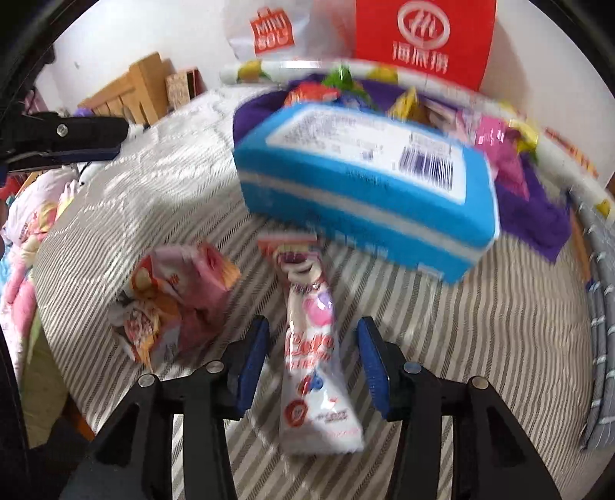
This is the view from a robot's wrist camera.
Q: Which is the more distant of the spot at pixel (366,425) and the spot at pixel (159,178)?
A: the spot at pixel (159,178)
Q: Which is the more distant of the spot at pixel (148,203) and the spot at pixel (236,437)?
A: the spot at pixel (148,203)
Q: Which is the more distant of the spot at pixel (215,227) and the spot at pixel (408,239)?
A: the spot at pixel (215,227)
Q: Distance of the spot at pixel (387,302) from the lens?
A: about 13.0 cm
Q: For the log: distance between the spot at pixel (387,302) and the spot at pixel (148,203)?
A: about 22.4 cm
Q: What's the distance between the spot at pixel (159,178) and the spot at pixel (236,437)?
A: about 24.8 cm
